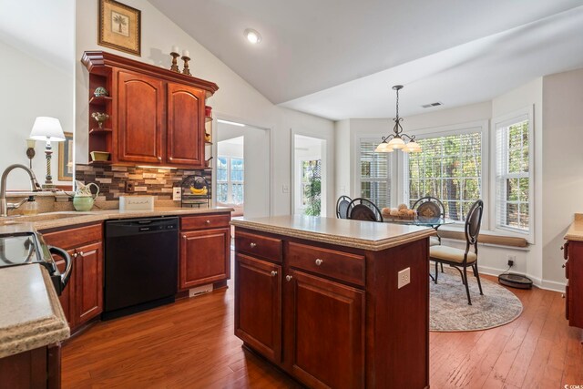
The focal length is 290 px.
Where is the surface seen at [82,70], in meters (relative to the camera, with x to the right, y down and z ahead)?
(-2.09, -1.24, 2.88)

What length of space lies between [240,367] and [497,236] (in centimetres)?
376

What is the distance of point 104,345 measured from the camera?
2.16 m

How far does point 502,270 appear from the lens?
153 inches

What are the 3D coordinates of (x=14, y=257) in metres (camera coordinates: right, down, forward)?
(-0.91, 0.21, 0.95)

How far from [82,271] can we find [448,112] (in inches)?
208

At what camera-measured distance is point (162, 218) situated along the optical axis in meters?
2.84

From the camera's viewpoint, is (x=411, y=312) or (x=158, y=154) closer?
(x=411, y=312)

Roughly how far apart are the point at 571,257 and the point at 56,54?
5.93 metres

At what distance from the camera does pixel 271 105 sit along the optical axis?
455 centimetres

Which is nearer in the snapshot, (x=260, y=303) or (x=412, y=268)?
(x=412, y=268)

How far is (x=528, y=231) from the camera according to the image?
3.66 m

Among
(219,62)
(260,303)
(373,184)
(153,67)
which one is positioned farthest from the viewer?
(373,184)

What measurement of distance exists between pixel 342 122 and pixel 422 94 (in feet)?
5.92

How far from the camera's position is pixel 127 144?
9.45 feet

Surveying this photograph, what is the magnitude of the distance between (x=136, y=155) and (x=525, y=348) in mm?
3752

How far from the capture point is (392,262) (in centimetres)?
138

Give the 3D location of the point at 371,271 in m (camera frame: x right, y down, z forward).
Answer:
(0.36, 0.35, 1.31)

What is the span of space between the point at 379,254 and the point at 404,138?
4415 mm

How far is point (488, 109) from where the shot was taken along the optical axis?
14.1ft

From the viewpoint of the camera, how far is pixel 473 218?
298 centimetres

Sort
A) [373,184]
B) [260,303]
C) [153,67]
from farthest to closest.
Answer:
[373,184]
[153,67]
[260,303]

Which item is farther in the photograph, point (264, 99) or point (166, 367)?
point (264, 99)
